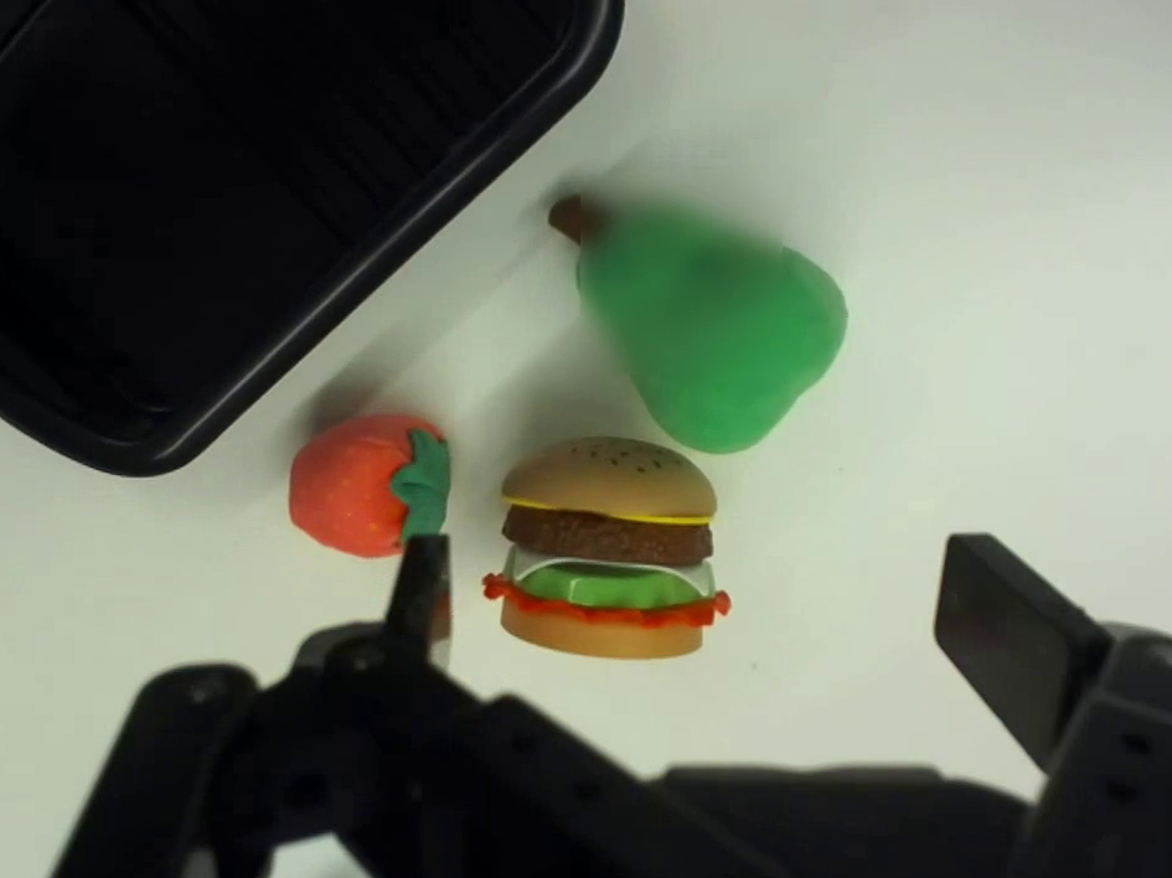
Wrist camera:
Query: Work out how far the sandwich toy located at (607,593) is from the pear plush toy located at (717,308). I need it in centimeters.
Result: Close to 8.4 cm.
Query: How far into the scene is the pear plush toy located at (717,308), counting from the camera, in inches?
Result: Depth: 9.6 in.
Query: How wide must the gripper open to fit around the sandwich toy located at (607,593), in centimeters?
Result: Close to 5.8 cm.
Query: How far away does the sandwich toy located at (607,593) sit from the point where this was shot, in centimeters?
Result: It's roughly 25.3 cm from the lens.
